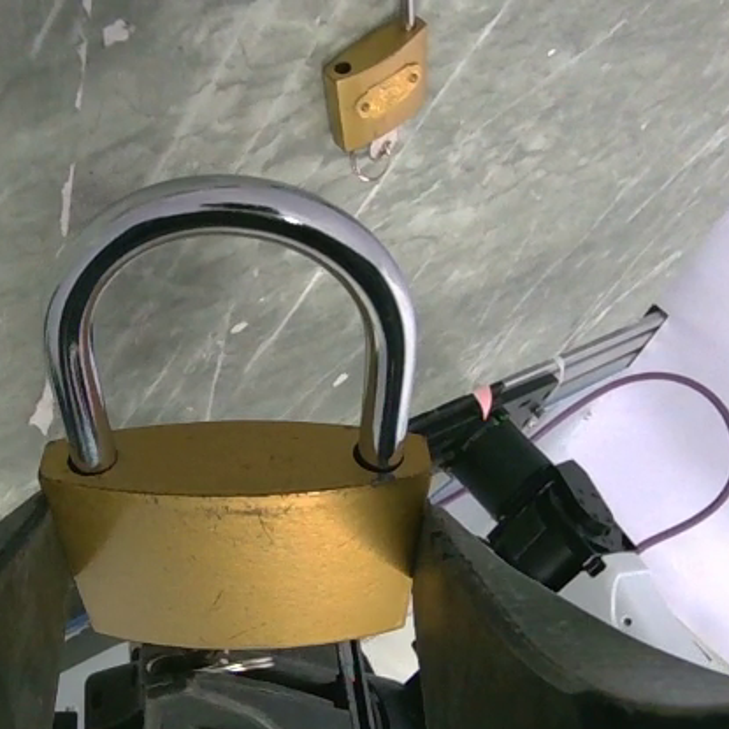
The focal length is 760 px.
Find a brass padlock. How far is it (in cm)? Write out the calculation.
Position in the image: (239, 522)
Endpoints: (62, 413), (406, 413)
Span in the image = 406 - 62 = 344 px
Physical span ≈ 5.4 cm
Distance from the camera = focal length × physical span / span in the image = 760 × 5.4 / 344 = 11.9 cm
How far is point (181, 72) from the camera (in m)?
0.212
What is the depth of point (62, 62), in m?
0.189
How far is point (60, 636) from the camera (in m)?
0.125
